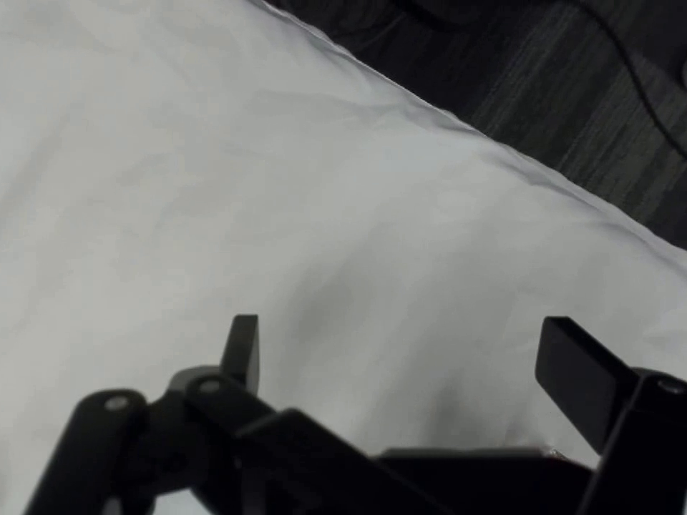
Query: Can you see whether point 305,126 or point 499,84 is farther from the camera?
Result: Point 499,84.
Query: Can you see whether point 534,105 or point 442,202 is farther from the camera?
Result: Point 534,105.
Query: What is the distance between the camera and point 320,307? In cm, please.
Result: Approximately 24 centimetres.
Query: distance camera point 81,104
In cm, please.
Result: Approximately 22 centimetres.
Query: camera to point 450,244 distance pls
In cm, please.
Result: Approximately 24 centimetres.
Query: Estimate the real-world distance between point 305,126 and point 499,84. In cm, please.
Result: Approximately 109 centimetres.
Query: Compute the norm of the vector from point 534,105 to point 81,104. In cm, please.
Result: Approximately 118 centimetres.
